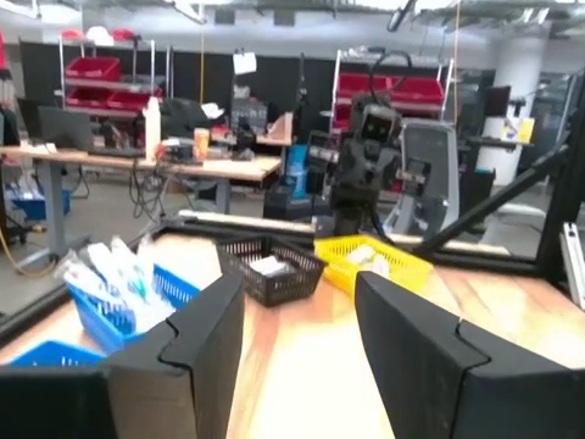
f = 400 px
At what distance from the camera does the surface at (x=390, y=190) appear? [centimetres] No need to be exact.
roughly 60 centimetres

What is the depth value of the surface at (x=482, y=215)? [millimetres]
roughly 732 millimetres

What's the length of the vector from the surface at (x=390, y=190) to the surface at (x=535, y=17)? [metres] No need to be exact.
roughly 4.69 metres

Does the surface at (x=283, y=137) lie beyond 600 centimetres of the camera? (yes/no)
no

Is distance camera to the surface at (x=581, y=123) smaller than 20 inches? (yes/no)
no

